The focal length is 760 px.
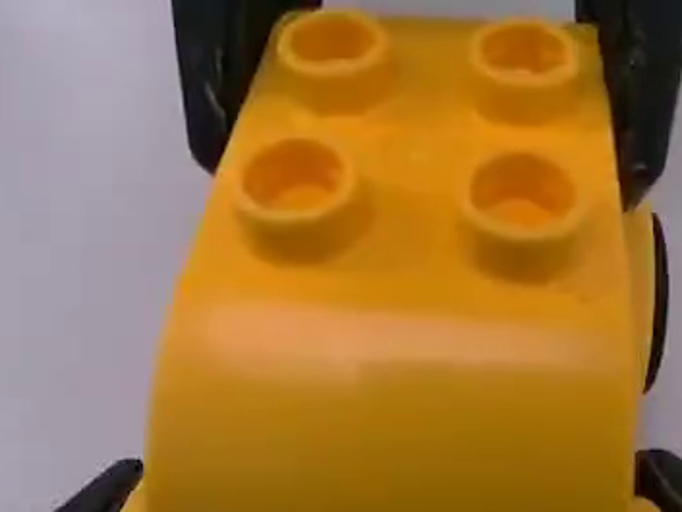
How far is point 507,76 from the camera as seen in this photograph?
0.06 m

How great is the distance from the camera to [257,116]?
0.07 metres

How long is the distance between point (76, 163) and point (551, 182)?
11.9 centimetres

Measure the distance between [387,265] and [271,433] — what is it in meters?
0.01

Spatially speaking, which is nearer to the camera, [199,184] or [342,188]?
[342,188]

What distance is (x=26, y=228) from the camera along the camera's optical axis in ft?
0.48

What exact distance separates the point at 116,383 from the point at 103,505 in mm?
44

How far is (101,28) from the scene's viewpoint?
181mm

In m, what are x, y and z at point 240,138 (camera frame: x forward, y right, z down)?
(0.064, -0.008, -0.010)

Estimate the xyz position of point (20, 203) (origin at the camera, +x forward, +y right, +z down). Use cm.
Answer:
(14.9, -6.1, -1.0)

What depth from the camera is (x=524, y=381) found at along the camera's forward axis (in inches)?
2.04

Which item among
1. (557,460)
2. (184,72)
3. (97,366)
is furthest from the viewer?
(97,366)

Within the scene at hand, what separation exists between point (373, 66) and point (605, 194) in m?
0.02

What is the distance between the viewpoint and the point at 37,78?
172 mm

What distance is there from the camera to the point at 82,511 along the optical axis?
3.16 inches

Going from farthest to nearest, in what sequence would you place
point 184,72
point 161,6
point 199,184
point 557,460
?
point 161,6
point 199,184
point 184,72
point 557,460

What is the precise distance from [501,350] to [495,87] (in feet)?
0.08

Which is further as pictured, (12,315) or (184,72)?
(12,315)

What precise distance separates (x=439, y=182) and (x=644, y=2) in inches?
0.97

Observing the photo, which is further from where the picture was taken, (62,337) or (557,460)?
(62,337)

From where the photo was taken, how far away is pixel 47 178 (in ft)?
0.50

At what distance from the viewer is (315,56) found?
0.07 m

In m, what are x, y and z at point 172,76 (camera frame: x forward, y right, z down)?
(0.167, -0.037, -0.040)
